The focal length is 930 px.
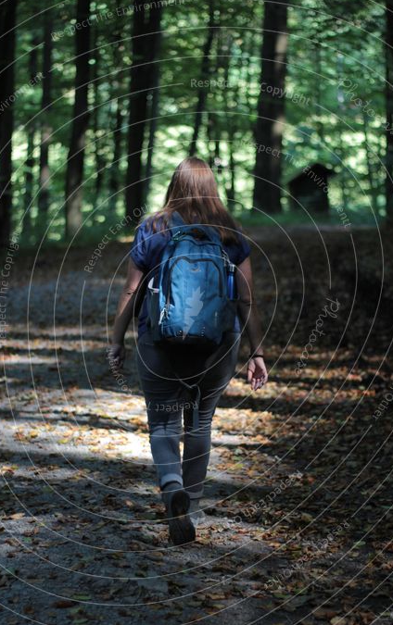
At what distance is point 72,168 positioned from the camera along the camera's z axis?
933 inches

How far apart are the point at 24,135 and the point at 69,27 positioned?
11758mm

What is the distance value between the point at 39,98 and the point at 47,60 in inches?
250

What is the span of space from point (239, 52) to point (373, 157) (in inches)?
371

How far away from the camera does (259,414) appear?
30.9 feet

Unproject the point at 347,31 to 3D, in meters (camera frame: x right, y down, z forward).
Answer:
(3.00, -5.62, 18.77)

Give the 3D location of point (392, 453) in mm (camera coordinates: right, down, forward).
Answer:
(1598, 1148, 7580)

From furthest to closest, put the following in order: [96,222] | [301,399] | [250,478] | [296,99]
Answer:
[296,99], [96,222], [301,399], [250,478]

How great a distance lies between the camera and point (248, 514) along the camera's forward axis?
636 cm

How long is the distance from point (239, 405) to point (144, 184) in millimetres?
21379

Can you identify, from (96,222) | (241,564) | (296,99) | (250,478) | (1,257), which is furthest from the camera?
(296,99)

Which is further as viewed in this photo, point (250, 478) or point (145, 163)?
point (145, 163)

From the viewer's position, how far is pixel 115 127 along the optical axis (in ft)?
114

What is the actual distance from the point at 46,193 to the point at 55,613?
30.9m

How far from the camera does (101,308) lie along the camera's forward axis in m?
15.3

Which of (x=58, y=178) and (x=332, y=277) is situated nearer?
(x=332, y=277)

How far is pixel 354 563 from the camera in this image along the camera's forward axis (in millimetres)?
5411

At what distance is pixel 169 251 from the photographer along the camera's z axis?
5116mm

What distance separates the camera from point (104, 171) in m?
35.9

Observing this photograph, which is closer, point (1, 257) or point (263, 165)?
point (1, 257)

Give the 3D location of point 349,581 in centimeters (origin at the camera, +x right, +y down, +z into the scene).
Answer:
(85, 149, 512)

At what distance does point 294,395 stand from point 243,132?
3545cm

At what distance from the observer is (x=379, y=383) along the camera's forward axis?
9749 millimetres
